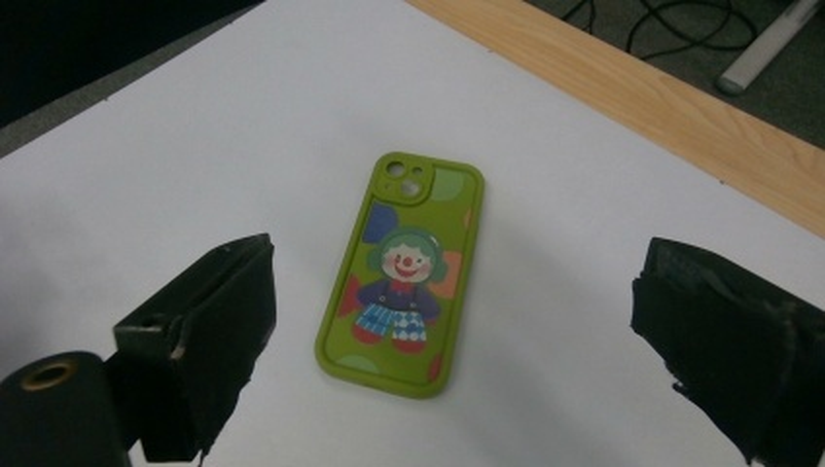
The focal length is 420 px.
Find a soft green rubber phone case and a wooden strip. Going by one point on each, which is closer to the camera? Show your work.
Soft green rubber phone case: at (386, 345), depth ≈ 23.2 cm
Wooden strip: at (763, 160), depth ≈ 31.8 cm
Comparison: 23.2 < 31.8
Closer: soft green rubber phone case
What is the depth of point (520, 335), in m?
0.24
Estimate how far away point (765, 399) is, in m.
0.06
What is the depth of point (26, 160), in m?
0.31
